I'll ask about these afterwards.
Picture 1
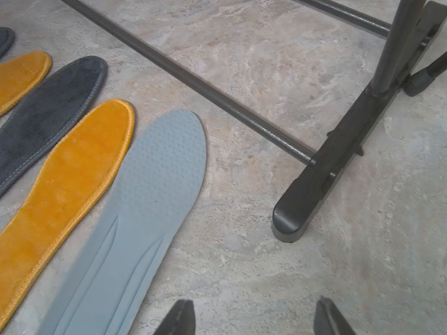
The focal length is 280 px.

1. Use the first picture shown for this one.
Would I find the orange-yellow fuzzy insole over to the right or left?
Left
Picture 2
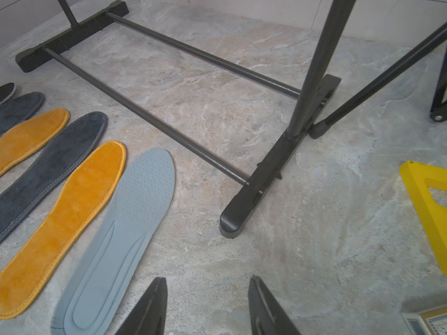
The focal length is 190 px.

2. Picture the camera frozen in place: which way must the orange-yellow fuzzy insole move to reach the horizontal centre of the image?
Right
